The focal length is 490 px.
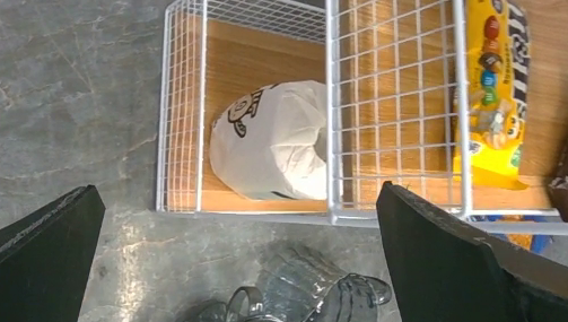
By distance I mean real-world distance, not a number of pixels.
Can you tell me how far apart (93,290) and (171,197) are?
10.5 centimetres

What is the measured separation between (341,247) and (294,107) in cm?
24.3

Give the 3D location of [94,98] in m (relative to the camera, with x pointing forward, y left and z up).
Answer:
(0.418, 0.169, 0.055)

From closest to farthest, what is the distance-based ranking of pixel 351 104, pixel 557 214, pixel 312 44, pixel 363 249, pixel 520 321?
1. pixel 520 321
2. pixel 351 104
3. pixel 557 214
4. pixel 312 44
5. pixel 363 249

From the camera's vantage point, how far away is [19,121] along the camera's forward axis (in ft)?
1.250

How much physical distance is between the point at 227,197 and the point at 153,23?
0.598 feet

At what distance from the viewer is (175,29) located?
46.2cm

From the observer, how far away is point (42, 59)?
1.289ft

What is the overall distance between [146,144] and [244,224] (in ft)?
0.435

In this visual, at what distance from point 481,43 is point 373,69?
7.9cm

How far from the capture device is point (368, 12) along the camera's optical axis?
265 millimetres

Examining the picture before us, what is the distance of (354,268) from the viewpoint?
59.3 centimetres

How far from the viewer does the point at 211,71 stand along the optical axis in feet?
1.564

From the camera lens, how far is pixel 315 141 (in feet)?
1.321

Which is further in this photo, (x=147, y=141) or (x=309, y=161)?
(x=147, y=141)

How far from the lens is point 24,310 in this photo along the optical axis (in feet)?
0.308

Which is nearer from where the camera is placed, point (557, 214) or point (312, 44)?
point (557, 214)

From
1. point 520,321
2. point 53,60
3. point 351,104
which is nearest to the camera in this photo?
point 520,321

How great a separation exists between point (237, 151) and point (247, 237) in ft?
0.399

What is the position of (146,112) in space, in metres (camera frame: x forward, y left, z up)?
(0.447, 0.129, 0.046)

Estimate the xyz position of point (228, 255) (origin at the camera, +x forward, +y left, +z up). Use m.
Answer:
(0.492, 0.056, -0.095)

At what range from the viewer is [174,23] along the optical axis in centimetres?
46.4

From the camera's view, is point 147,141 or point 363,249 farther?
point 363,249
